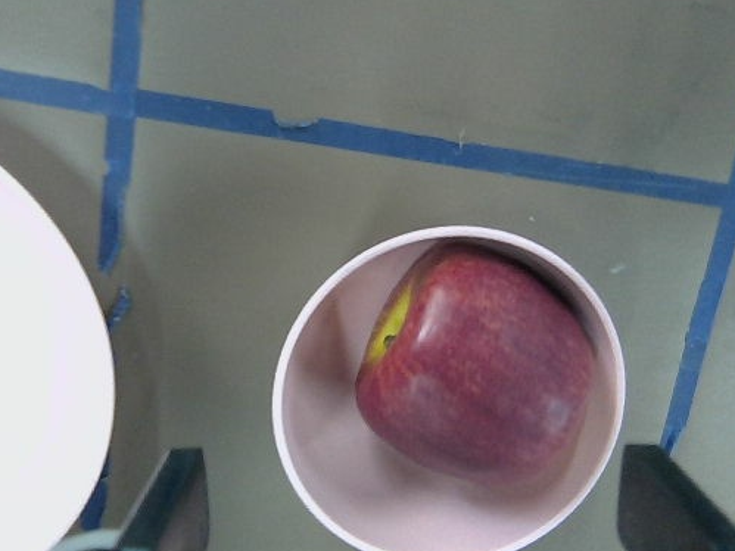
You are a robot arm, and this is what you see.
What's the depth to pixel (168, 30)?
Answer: around 24.7 centimeters
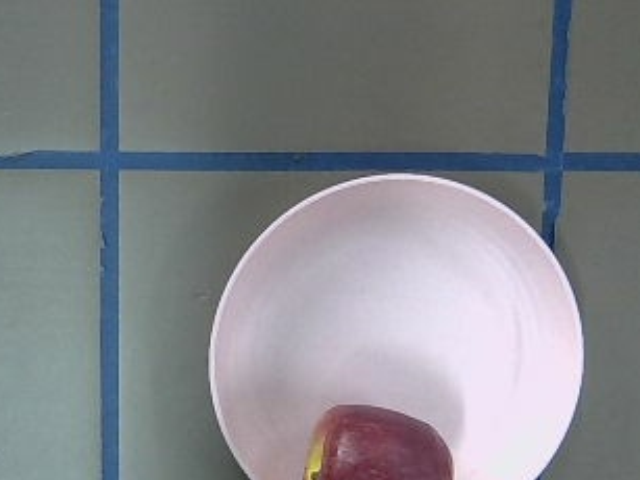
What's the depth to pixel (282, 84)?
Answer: around 52.7 centimeters
